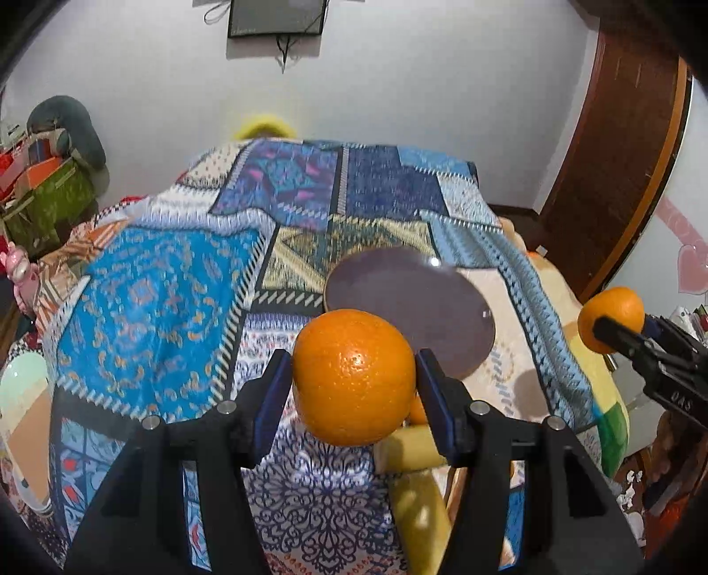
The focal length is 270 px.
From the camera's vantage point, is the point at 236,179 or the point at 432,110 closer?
the point at 236,179

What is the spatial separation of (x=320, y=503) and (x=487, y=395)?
7.26 inches

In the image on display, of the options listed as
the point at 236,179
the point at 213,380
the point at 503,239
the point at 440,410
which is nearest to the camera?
the point at 440,410

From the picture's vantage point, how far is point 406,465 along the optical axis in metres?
0.155

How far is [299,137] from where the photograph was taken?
1.142 meters

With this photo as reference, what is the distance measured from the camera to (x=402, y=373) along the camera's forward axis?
102 mm

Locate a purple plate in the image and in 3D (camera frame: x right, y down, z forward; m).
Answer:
(412, 305), at (0.064, 0.023, 0.300)

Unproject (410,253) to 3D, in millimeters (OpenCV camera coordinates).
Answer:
(74, -42, 353)

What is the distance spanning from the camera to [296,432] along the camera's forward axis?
18.8 centimetres

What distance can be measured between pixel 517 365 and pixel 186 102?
1.418m

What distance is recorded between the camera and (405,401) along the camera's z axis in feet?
0.334

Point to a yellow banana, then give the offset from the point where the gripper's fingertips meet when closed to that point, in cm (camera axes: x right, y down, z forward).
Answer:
(416, 496), offset (4.3, 10.9, 1.1)

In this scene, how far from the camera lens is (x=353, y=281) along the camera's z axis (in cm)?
30.3

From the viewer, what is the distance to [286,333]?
24.8cm

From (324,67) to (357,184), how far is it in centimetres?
88.9

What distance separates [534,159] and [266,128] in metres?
1.797

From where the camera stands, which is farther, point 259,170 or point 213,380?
point 259,170

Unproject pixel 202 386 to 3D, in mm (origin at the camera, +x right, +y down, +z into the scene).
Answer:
(-132, 88, 198)

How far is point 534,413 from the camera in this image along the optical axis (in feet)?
0.723
